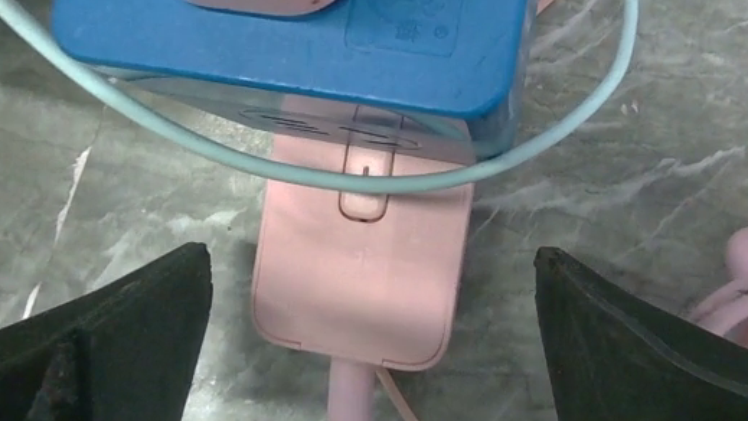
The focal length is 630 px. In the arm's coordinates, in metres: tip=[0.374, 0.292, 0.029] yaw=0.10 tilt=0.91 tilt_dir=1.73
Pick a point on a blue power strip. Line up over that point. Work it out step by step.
Blue power strip: at (389, 69)
Spot straight below the gripper: (370, 260)
Error right in the picture: about 0.011 m
Error up in the picture: about 0.028 m
Picture right, in the arm's axes = (cos(yaw), sin(yaw)) = (cos(0.10), sin(0.10)) = (0.995, 0.100)
Picture up, in the arm's axes = (-sin(yaw), cos(yaw)) = (-0.100, 0.995)
Move = error right * picture right + error up * picture up = 0.011 * (0.995, 0.100) + 0.028 * (-0.100, 0.995) = (0.008, 0.029) m
Target = tip + move = (0.374, 0.292) + (0.008, 0.029) = (0.382, 0.321) m
Length of the move = sqrt(0.008^2 + 0.029^2) = 0.030 m
Lined up before the move (within 0.02 m)? 0.030 >= 0.02, so no
